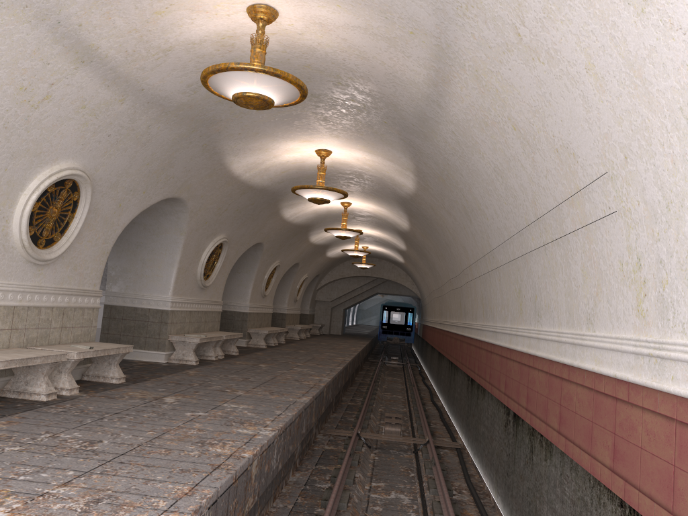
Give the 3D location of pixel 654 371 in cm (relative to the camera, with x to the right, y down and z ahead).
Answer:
(162, 59, 311)

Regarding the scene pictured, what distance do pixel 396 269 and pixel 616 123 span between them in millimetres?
26202

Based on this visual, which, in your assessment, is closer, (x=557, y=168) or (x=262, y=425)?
(x=557, y=168)

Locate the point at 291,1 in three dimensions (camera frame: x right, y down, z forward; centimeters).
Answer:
(-47, -234, 543)

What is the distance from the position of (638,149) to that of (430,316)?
68.1 feet

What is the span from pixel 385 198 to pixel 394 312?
76.2 feet

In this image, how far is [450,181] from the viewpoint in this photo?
8.19 metres

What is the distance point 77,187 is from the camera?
7.17 metres

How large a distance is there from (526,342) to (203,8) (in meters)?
4.58

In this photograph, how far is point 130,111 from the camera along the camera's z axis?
6932 millimetres

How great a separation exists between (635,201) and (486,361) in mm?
5856

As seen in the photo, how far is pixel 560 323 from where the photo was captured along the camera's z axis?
495 centimetres

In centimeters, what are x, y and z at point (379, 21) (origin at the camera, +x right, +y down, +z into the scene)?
(32, -208, 525)

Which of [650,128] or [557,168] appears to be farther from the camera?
[557,168]

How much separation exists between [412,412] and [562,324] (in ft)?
32.4

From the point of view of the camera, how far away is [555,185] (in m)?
4.56

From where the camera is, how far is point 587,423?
13.5 feet

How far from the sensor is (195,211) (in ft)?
35.2

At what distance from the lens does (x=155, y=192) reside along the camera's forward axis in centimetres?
899

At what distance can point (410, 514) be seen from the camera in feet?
23.7

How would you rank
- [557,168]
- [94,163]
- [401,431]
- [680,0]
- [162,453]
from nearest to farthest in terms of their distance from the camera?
[680,0], [557,168], [162,453], [94,163], [401,431]

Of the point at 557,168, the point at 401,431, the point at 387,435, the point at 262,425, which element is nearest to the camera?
the point at 557,168

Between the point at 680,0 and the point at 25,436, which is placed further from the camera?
the point at 25,436
